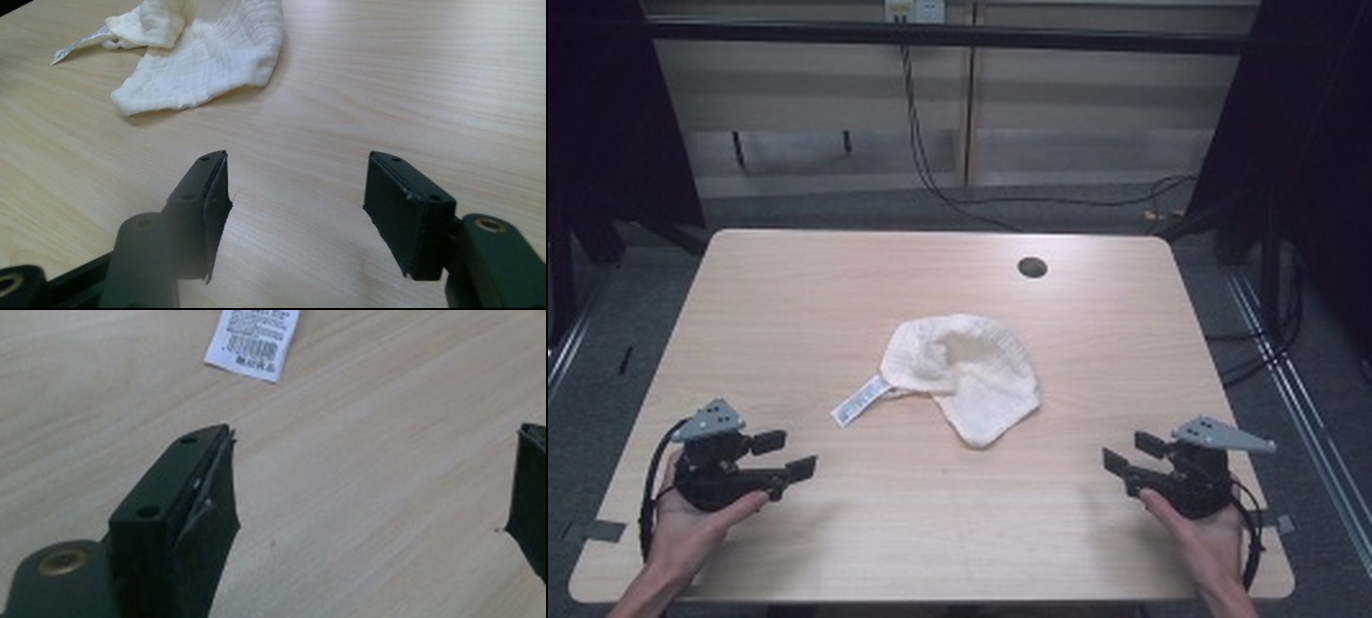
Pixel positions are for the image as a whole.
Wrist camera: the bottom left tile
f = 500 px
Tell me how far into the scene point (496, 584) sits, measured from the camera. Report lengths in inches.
The depth is 6.4 inches.
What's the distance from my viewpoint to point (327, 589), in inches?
Around 6.0 inches.
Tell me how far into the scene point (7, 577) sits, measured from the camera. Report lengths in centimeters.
About 14.3 centimeters from the camera.
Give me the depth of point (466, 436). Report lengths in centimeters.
Looks like 19.2 centimeters.
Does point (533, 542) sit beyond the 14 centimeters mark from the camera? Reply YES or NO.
NO
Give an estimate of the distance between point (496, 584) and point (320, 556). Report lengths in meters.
The distance is about 0.060 meters.
